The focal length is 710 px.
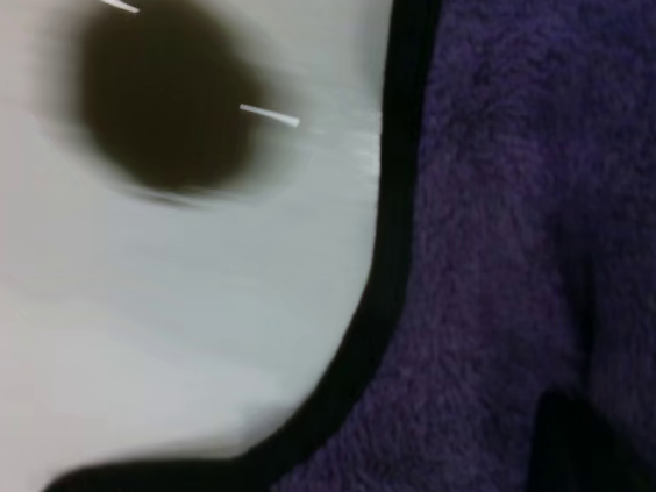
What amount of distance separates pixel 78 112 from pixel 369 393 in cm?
7.4

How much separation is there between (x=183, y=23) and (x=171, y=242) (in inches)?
1.56

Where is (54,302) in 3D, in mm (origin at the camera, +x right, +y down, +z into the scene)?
(-54, 11, 139)

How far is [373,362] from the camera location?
129 mm

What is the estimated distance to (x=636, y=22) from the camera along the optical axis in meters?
0.114

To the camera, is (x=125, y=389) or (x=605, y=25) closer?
(x=605, y=25)

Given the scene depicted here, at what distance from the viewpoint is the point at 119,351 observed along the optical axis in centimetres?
13.9

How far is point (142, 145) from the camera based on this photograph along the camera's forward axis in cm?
13.1

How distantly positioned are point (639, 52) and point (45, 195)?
0.107 metres

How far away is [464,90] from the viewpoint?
0.394 ft

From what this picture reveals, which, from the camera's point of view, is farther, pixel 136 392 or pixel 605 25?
pixel 136 392

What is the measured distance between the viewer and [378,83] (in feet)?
0.410

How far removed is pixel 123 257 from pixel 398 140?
57mm

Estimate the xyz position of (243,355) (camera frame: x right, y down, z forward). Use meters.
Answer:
(-0.016, 0.021, 0.137)

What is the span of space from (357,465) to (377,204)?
0.160 feet

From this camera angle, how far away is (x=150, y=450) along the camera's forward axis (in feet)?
0.468

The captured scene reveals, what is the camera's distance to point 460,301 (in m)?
0.125

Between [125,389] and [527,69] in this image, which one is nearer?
[527,69]

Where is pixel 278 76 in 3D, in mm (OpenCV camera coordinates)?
(-9, -30, 126)

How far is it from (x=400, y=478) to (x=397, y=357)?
2.3 centimetres

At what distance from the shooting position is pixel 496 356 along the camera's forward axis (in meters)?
0.127
